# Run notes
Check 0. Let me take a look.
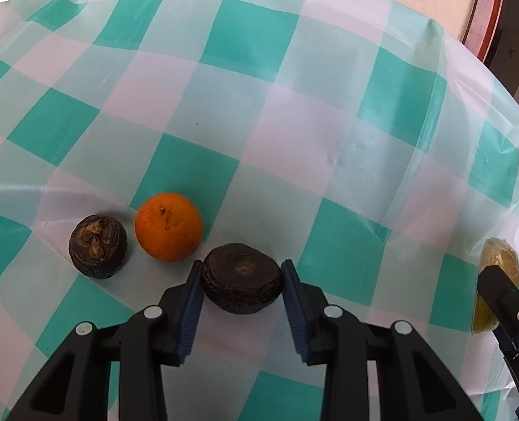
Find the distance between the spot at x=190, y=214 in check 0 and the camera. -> 12.1cm
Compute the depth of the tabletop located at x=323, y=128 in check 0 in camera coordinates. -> 14.3cm
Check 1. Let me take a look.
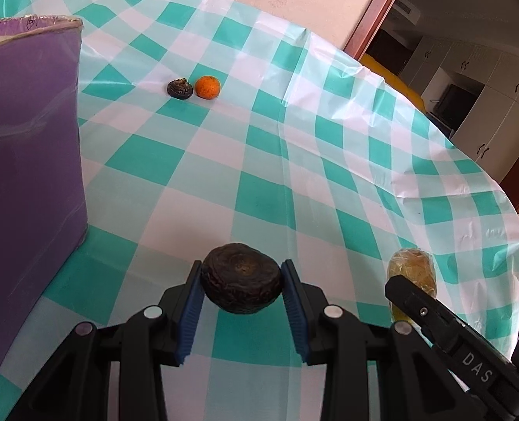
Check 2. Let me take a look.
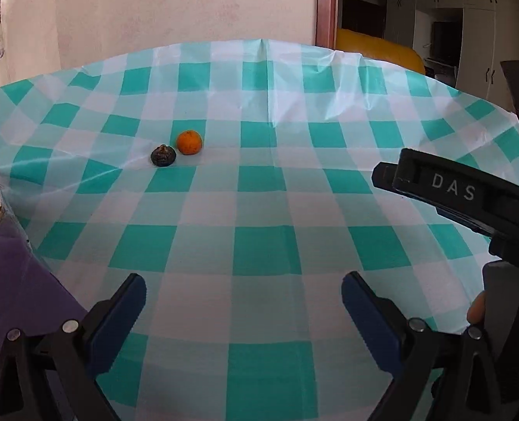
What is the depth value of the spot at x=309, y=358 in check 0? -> 6.4cm
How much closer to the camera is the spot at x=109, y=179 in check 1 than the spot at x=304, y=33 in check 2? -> 45.0cm
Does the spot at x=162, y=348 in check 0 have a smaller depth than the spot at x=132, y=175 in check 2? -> yes
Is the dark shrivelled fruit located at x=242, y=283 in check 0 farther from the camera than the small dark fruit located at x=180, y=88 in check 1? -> no
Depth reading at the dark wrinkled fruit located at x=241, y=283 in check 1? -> 10.5cm
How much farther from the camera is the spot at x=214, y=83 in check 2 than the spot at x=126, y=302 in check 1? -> 26.3cm
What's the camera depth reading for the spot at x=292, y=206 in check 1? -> 23.0cm
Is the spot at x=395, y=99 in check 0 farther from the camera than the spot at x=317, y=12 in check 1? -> no
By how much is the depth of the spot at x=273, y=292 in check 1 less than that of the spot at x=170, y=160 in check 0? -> 4.0cm
